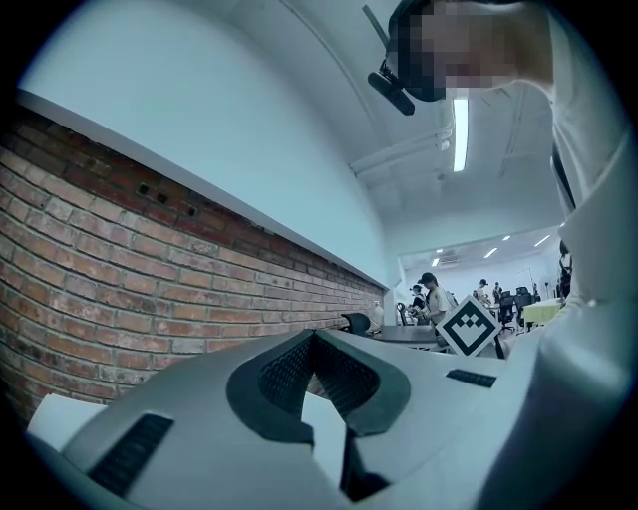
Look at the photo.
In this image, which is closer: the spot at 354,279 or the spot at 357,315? Should be the spot at 357,315.
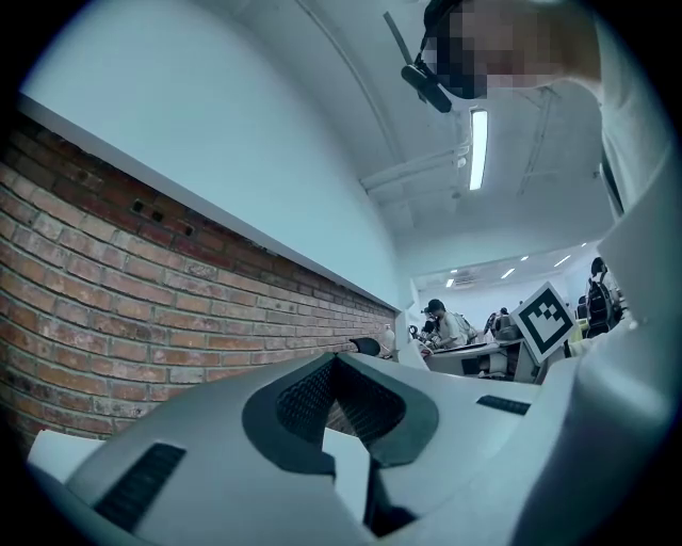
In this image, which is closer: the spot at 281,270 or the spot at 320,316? Should be the spot at 281,270.
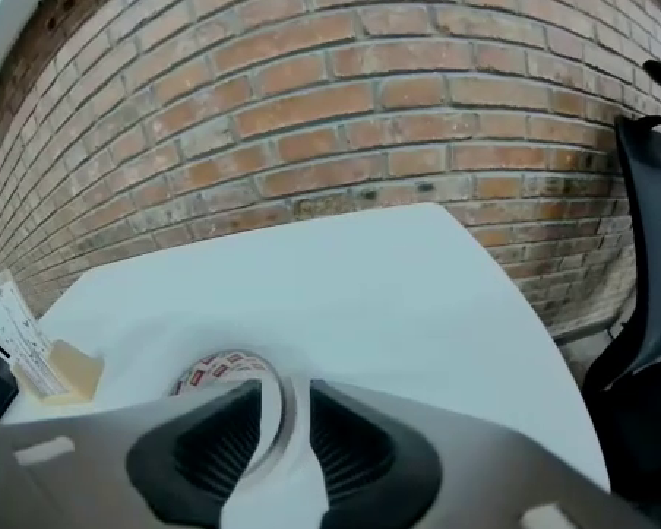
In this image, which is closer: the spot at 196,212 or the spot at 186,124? Should be the spot at 186,124.
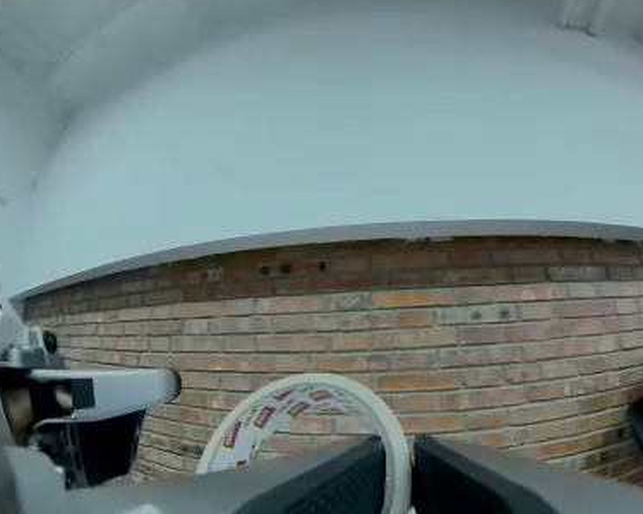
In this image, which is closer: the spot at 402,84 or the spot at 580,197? Should be the spot at 580,197.
